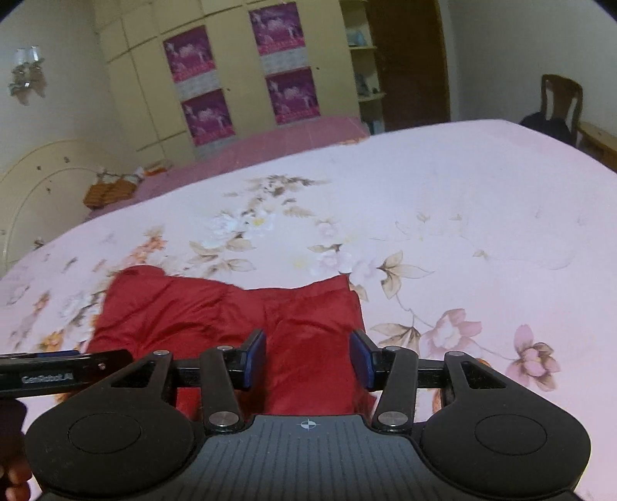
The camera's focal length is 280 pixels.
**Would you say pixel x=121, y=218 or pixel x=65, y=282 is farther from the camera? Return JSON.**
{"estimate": "pixel x=121, y=218"}

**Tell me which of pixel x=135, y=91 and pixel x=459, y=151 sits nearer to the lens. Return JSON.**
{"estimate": "pixel x=459, y=151"}

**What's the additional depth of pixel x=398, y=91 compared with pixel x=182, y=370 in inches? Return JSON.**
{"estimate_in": 94.5}

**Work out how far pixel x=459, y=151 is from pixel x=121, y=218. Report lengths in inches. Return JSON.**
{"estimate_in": 30.4}

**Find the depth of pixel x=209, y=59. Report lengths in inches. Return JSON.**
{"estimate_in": 71.3}

